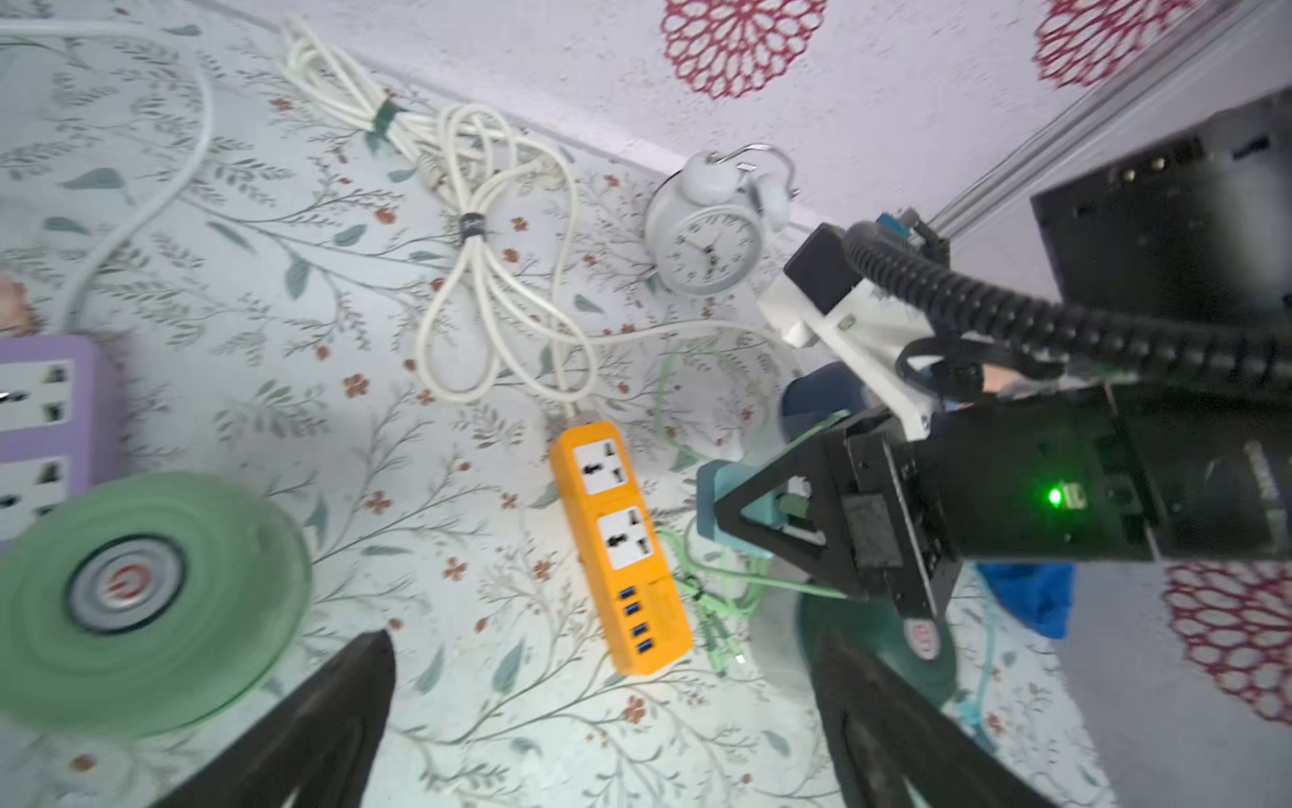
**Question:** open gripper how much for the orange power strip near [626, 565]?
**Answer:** Approximately 5.3cm.

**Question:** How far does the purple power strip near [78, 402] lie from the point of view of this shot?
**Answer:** 23.0cm.

